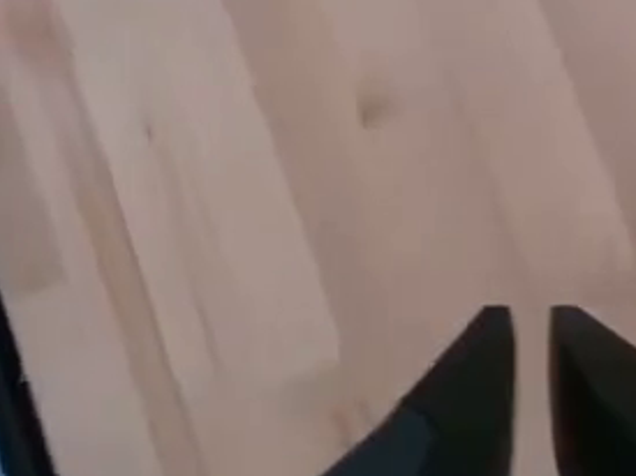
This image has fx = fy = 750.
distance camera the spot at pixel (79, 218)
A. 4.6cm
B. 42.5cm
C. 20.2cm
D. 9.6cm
B.
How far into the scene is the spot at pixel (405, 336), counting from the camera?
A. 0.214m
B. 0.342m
B.
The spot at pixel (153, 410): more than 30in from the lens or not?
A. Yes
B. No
B.
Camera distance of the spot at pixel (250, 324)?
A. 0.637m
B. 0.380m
B.
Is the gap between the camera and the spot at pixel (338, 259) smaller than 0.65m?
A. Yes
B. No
A.
